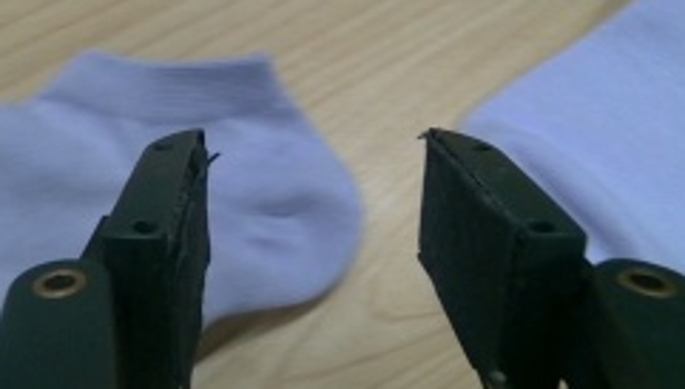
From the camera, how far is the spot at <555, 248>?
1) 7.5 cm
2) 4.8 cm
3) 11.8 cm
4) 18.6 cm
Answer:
1
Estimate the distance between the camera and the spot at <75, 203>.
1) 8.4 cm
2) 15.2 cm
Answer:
2
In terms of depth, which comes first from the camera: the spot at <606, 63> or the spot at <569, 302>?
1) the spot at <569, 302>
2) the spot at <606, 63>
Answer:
1
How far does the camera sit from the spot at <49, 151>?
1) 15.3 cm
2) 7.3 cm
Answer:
1
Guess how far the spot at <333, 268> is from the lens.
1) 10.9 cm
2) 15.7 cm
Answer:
2
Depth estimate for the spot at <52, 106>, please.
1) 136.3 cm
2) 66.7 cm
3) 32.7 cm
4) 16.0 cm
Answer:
4
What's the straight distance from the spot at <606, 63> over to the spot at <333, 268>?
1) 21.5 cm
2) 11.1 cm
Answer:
2
